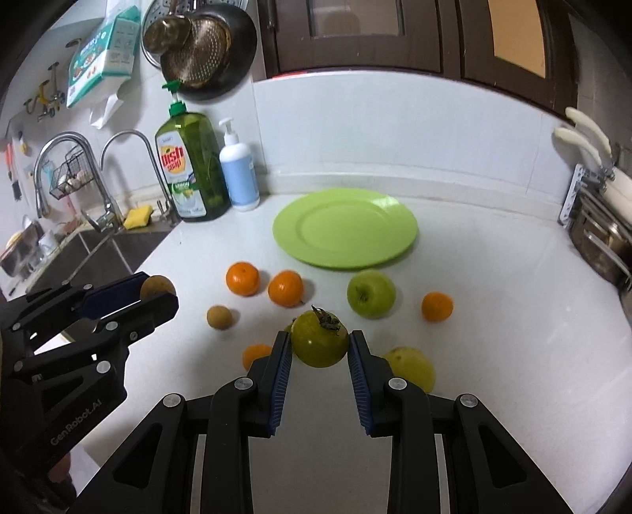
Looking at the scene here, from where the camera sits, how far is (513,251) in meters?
0.311

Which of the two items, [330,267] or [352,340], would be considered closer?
[352,340]

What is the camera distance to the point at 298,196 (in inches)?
19.16

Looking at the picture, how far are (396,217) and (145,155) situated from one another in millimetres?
645

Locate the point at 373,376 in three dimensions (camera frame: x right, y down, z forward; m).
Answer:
(0.020, 0.039, 0.083)

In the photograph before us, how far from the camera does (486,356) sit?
0.198m

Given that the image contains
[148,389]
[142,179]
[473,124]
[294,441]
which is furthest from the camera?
[142,179]

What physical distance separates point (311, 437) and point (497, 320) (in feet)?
0.784

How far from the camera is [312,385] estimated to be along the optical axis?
203 mm

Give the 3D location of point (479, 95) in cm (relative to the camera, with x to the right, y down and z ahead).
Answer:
(29.2, -32.3, 28.2)

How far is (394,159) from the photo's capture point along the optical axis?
420 millimetres

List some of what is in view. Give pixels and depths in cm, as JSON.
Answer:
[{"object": "yellow-green persimmon", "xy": [320, 343], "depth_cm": 10.8}, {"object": "green plate", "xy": [345, 227], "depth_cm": 37.4}, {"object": "green apple", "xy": [370, 293], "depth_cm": 22.8}, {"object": "small mandarin", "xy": [437, 305], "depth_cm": 22.7}]

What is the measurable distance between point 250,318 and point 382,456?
0.647 feet

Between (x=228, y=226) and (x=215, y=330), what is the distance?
0.231 meters

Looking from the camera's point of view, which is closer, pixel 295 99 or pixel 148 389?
pixel 148 389

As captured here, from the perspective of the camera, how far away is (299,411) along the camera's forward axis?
0.610 feet

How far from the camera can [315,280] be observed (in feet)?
0.989

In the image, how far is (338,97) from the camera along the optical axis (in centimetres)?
35.6
